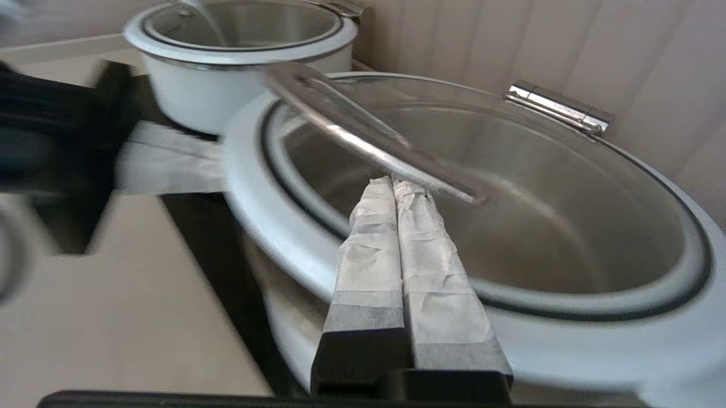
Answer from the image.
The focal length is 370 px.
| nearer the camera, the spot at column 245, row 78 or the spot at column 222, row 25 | The spot at column 245, row 78 |
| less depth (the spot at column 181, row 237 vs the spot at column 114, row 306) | The spot at column 114, row 306 |
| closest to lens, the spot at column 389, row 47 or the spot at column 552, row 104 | The spot at column 552, row 104 |
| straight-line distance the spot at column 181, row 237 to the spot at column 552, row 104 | 41.8 centimetres |
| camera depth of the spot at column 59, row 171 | 17.5 centimetres |
